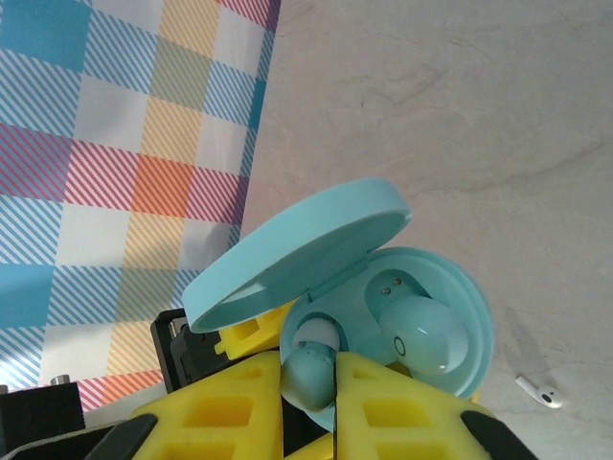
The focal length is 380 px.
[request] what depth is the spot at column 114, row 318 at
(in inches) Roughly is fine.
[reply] around 23 in
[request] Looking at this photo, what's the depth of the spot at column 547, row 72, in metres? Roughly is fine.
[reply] around 0.30 m
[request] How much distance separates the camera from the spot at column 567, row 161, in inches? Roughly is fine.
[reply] around 11 in
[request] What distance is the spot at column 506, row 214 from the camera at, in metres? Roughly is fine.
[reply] around 0.31 m
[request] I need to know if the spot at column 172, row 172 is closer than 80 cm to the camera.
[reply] yes
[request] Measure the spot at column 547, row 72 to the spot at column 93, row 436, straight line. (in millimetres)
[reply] around 366 mm
